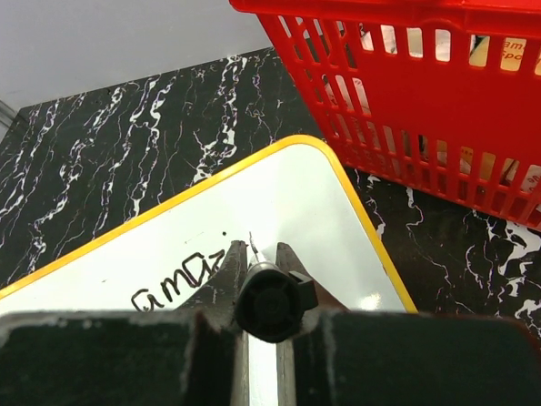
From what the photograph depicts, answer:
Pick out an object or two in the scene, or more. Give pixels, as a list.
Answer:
- marker [268,303]

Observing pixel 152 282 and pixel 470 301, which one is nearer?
pixel 152 282

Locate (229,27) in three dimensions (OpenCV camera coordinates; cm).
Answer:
(-6.4, -27.2, 55.4)

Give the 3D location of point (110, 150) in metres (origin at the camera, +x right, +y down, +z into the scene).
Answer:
(-0.260, -0.085, 0.576)

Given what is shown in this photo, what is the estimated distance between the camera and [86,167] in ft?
1.890

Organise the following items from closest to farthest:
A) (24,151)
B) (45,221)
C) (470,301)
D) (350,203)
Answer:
(350,203)
(470,301)
(45,221)
(24,151)

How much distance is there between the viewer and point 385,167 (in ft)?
1.159

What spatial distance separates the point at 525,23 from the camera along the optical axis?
15.0 centimetres

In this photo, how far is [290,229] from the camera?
8.67 inches

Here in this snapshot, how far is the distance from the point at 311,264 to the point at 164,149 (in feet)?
1.257

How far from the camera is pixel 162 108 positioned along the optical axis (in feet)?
1.925

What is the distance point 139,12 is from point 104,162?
0.778 ft

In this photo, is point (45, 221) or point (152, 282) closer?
point (152, 282)

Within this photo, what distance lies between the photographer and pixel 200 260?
0.752ft

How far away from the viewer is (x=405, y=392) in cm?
3.5

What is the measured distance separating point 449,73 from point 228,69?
437 millimetres

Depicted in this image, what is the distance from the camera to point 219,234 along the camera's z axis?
22.7 centimetres

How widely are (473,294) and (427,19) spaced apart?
0.236m
